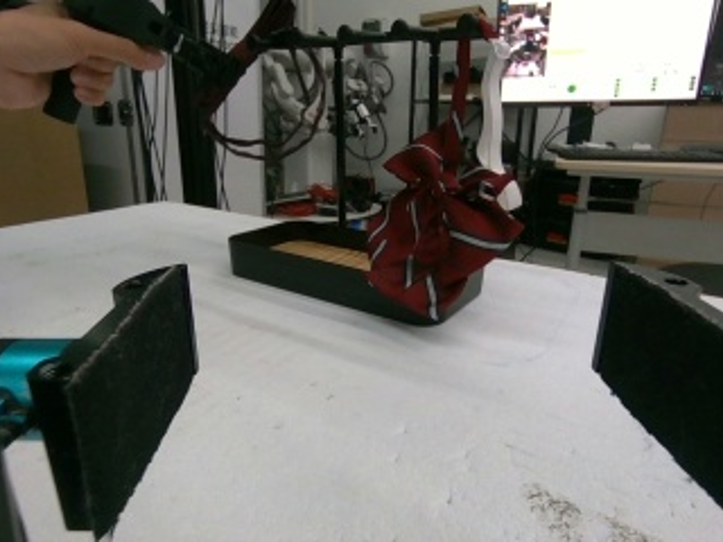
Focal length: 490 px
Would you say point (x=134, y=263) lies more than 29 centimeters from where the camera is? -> Yes
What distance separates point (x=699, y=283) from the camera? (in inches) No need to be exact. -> Estimated at 43 inches.
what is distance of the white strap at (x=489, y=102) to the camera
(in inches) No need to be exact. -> 12 inches, roughly.
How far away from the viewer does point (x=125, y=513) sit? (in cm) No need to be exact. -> The depth is 17 centimeters.
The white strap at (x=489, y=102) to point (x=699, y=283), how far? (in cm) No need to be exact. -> Roughly 103 centimeters.
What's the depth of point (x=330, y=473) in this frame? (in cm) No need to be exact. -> Depth: 19 centimeters.
